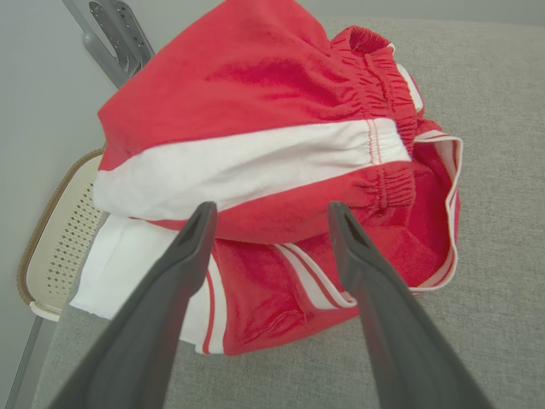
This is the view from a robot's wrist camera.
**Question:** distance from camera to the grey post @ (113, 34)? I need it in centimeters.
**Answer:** 62.7

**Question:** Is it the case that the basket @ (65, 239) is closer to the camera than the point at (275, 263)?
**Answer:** No.

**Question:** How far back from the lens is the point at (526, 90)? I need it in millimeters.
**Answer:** 232

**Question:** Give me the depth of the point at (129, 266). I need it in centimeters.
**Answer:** 20.6

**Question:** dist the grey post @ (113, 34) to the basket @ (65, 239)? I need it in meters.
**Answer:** 0.489

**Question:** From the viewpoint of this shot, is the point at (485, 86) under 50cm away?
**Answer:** Yes.

